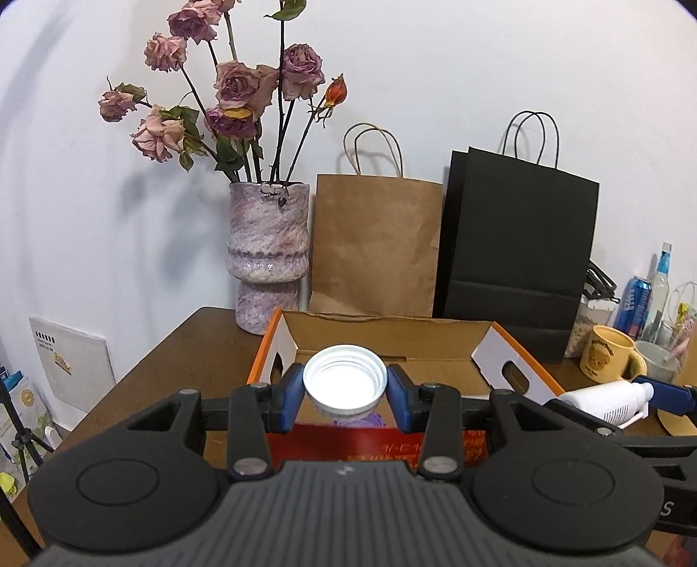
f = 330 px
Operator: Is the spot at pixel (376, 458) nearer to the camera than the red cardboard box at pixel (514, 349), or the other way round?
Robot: The spot at pixel (376, 458).
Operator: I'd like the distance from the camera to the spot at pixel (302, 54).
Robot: 31.1 cm.
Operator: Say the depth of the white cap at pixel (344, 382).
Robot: 13.9 cm.
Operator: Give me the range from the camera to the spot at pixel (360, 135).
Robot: 51.0 cm.
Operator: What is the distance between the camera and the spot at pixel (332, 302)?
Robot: 54.3 cm.
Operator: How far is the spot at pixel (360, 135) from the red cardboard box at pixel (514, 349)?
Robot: 41.6 cm.
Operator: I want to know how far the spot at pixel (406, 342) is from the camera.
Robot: 47.2 cm.
